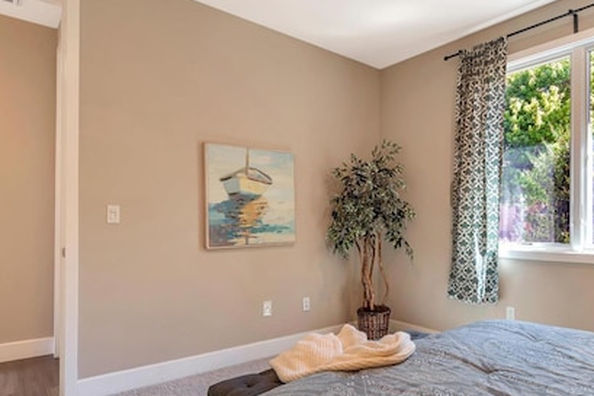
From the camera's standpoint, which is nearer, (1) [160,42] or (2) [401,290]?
(1) [160,42]

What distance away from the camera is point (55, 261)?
3868mm

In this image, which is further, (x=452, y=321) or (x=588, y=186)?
(x=452, y=321)

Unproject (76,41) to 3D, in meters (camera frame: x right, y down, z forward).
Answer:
(-1.31, -0.94, 2.84)

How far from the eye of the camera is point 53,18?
3.83 metres

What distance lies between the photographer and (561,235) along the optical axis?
9.02 ft

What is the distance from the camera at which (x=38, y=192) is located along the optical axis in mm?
3909

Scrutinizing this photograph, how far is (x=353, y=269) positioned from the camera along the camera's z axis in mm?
3983

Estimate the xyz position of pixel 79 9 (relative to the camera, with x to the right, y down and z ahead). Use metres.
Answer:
(-1.30, -1.15, 2.88)

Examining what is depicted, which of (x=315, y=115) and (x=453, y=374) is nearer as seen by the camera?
(x=453, y=374)

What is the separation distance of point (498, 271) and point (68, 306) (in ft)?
9.88

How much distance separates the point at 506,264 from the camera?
3037 millimetres

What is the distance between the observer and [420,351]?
1519mm

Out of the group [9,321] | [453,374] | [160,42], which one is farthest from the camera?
[9,321]

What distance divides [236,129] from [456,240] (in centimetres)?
202

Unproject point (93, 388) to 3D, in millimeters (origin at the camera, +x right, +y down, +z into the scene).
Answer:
(-1249, 1205, 2712)

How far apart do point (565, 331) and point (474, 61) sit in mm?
2404

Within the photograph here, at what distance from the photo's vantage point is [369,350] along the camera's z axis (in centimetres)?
146

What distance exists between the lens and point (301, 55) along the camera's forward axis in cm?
379

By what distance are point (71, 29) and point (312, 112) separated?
1809mm

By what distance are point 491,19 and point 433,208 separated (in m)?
1.62

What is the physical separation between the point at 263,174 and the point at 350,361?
223 centimetres

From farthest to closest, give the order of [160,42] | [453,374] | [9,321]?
[9,321], [160,42], [453,374]
